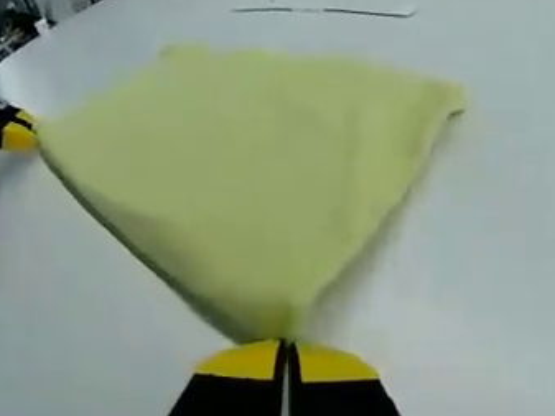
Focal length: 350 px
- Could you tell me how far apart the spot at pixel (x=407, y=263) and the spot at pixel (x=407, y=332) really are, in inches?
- ~1.3 in
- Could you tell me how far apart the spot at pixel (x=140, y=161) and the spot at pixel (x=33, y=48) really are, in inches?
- ~51.0 in
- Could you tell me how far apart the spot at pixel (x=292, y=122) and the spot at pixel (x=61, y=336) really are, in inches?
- ~7.7 in
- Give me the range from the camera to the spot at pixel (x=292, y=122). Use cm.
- ~22.4 cm
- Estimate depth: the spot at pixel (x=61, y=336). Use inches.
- ~6.1 in
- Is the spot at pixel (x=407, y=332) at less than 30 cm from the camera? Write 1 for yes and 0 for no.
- 1
